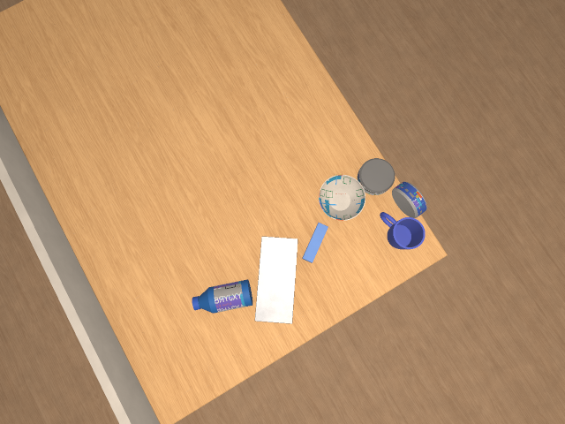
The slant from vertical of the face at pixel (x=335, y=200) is 89°.
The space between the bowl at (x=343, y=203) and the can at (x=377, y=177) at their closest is 0.7 cm.
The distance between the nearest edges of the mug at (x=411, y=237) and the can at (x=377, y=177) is 4.8 cm.
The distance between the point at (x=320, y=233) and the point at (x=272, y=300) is 20.3 cm.
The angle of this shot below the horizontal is 81°.
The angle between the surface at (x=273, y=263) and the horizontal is 0°.
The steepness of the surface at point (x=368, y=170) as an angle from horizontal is 0°.
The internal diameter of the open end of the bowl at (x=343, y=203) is 10.6 cm.
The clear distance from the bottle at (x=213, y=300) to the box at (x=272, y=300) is 1.3 cm.
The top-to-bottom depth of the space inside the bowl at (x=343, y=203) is 3.8 cm.
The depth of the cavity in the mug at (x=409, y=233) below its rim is 6.9 cm.
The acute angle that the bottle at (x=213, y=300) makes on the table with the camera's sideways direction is 11°.
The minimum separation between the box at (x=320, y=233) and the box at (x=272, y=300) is 1.5 cm.
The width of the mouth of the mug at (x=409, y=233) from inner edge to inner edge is 6.3 cm.
